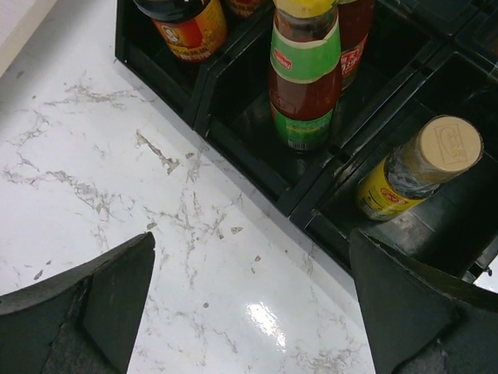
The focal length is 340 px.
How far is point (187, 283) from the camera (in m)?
0.321
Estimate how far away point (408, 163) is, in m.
0.182
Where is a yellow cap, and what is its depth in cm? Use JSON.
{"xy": [302, 3], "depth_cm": 14.9}
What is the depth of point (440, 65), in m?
0.247
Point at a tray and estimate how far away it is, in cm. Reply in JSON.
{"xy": [454, 231], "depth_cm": 29.1}
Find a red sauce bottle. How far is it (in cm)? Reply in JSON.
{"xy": [356, 4], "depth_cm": 21.3}
